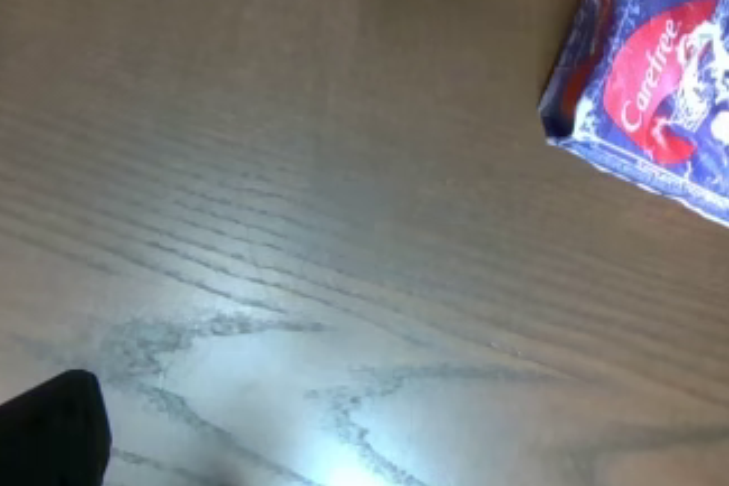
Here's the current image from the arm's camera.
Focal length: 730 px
lateral move to align with the purple packet (meters): right 0.097
camera range to the purple packet (meters): 0.257
